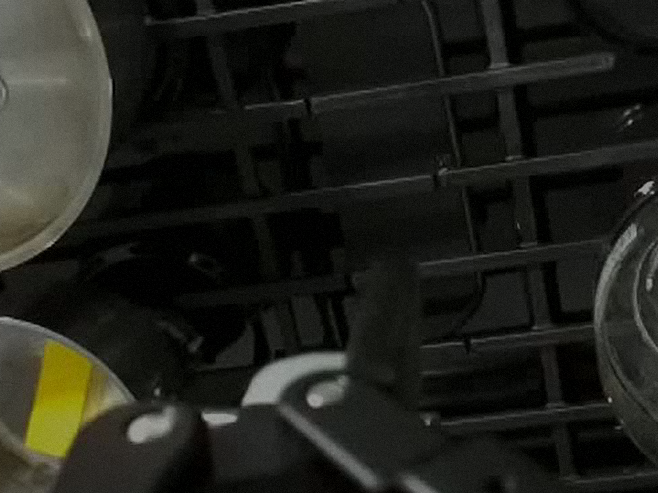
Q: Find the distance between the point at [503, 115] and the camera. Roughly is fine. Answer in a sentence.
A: It's about 52cm away.
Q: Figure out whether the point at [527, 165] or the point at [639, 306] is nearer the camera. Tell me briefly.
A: Going with the point at [639, 306].
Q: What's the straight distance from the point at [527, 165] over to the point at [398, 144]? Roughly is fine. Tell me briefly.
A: Approximately 8cm.
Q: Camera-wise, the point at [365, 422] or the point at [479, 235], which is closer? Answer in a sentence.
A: It's the point at [365, 422].
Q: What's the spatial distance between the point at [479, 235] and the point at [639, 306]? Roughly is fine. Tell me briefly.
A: roughly 13cm
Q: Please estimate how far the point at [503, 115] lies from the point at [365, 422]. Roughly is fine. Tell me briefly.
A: Approximately 42cm.
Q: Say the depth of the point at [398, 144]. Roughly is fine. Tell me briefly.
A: Approximately 56cm.
